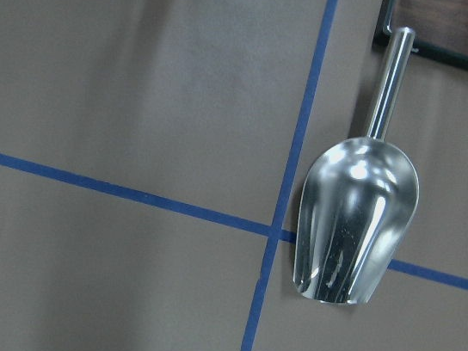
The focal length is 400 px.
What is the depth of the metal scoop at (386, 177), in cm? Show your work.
Actual size ≈ 7.9 cm
Opposite edges: (331, 149), (418, 193)
Size in pixels = √((418 − 331)² + (193 − 149)²) = 97 px
Depth = focal length × actual size ÷ size in pixels = 400 × 7.9 ÷ 97 = 32.6 cm
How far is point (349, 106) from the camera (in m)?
0.375
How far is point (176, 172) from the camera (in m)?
0.363
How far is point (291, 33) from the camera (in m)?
0.376
